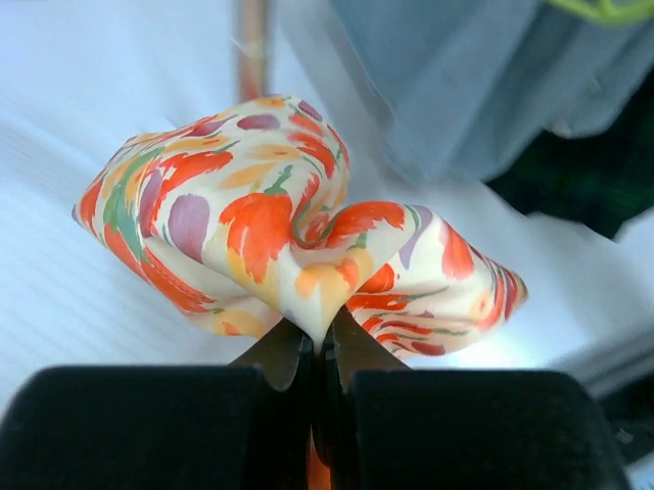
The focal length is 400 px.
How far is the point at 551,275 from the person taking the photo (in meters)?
0.495

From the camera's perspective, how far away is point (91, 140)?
18.95 inches

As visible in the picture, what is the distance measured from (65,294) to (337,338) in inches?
16.37

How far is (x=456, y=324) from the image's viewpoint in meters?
0.162

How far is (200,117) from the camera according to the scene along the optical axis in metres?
0.515

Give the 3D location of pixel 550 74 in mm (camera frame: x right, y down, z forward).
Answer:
(164, -129, 291)

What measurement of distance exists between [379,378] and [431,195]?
50.5 centimetres

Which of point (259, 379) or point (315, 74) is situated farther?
point (315, 74)

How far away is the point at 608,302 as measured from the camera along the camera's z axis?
49.2 centimetres

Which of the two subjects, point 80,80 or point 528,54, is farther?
point 80,80

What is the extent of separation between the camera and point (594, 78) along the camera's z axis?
283 millimetres

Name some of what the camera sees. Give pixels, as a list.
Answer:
- skirt (296, 235)

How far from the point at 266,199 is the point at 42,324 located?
393 millimetres

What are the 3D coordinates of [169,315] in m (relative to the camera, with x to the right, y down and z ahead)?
(-0.166, 0.070, 0.413)

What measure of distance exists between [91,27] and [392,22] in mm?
442

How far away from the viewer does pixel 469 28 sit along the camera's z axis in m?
0.302

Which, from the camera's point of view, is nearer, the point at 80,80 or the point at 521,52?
the point at 521,52

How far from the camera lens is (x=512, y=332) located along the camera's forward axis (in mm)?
460
